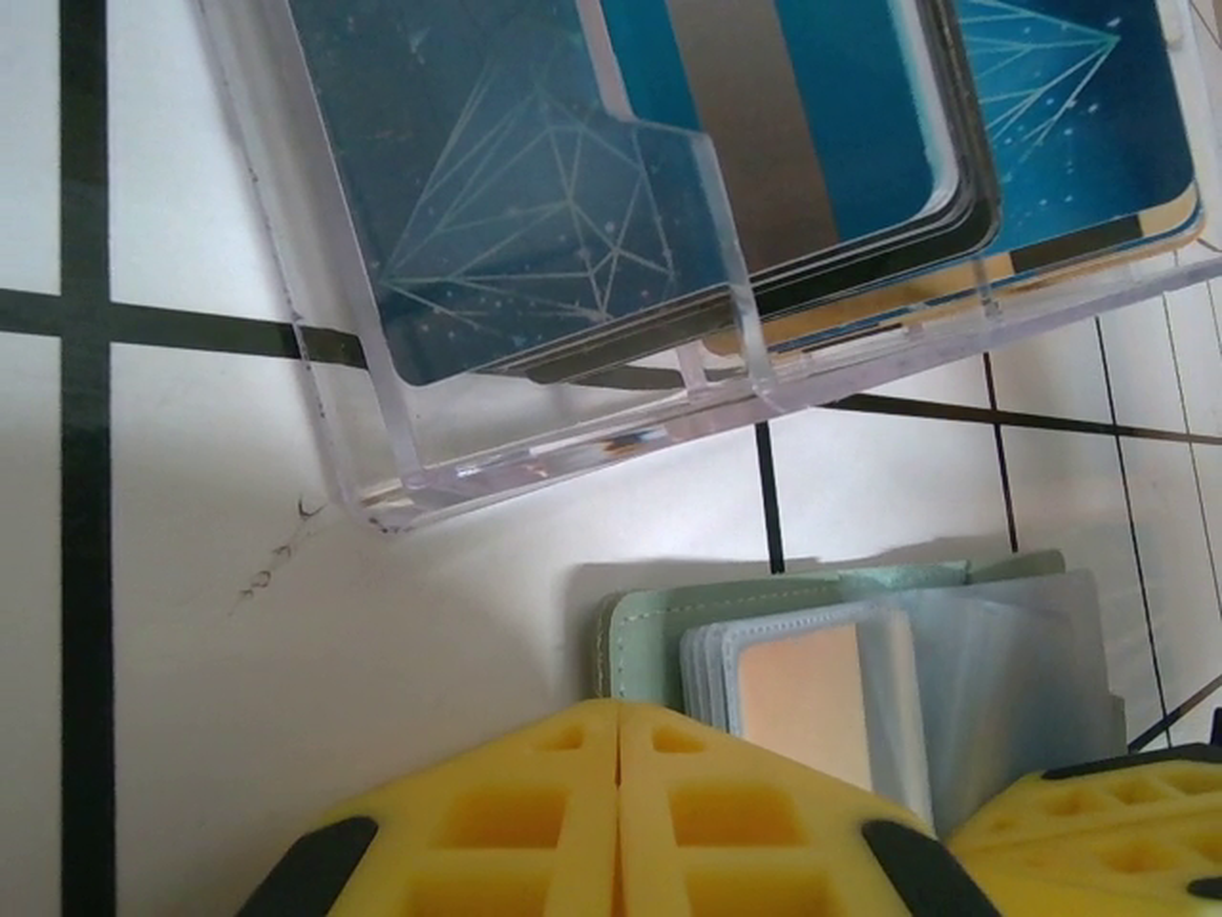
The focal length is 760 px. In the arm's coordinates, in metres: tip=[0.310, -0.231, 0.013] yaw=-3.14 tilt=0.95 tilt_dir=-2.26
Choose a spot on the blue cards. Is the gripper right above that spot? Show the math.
Blue cards: pixel (573, 172)
Where the gripper would land: (578, 731)
Gap right in the image ≈ -0.028 m
Gap up in the image ≈ 0.054 m
Image right, in the arm's axes = (cos(yaw), sin(yaw)) = (cos(-3.14), sin(-3.14)) = (-1.000, -0.002)
Image up, in the arm's axes = (-sin(yaw), cos(yaw)) = (0.002, -1.000)
Move = gap right × image right + gap up × image up = -0.028 × (-1.000, -0.002) + 0.054 × (0.002, -1.000) = (0.028, -0.054) m
New position = tip + move = (0.310, -0.231) + (0.028, -0.054) = (0.338, -0.285) m
Distance to move = √(0.028² + (-0.054)²) = 0.061 m
Lined up (within 0.02 m)? 0.061 ≥ 0.02, so no
